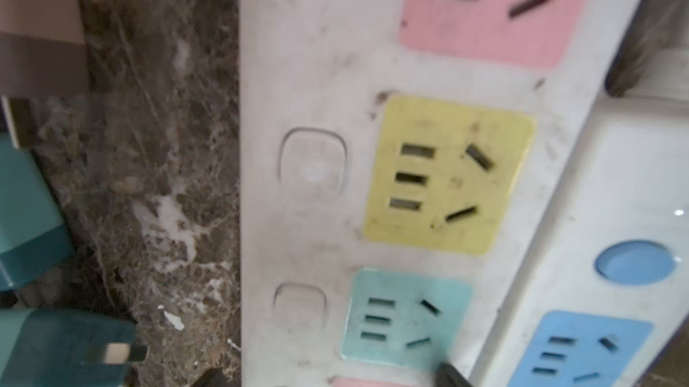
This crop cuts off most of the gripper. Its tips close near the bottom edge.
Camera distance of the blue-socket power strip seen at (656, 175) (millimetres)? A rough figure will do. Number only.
71
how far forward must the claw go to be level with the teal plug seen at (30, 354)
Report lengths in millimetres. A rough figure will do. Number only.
7
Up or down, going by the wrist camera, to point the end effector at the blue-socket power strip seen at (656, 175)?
up
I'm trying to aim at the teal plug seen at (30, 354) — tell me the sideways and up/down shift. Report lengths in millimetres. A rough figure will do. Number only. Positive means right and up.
(-100, +5)
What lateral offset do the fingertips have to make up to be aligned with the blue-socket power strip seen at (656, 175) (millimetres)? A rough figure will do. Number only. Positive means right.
+81
